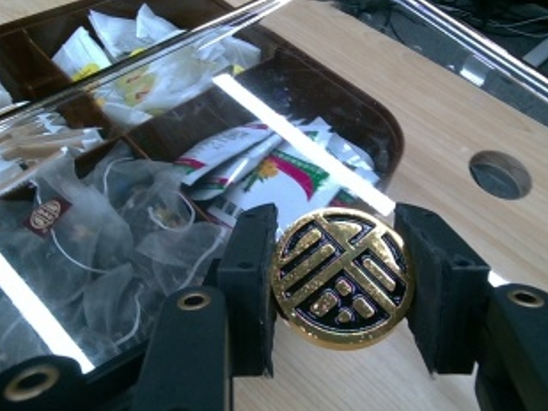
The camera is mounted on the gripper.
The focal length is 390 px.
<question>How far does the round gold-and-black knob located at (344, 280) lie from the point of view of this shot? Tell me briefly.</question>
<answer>8.3 centimetres, roughly.</answer>
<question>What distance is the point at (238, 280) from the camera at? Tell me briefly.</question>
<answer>Estimated at 7.1 centimetres.</answer>
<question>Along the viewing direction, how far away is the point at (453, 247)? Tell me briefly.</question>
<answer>That's 7.6 centimetres.</answer>
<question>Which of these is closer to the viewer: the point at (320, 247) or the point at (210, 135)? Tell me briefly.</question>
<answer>The point at (320, 247) is closer to the camera.</answer>
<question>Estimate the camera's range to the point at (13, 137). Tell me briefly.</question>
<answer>It's roughly 23.2 centimetres from the lens.</answer>
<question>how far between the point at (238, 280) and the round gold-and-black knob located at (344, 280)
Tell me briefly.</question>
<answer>2.5 centimetres or so.</answer>
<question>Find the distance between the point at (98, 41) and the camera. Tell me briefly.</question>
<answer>I'd estimate 29.3 centimetres.</answer>
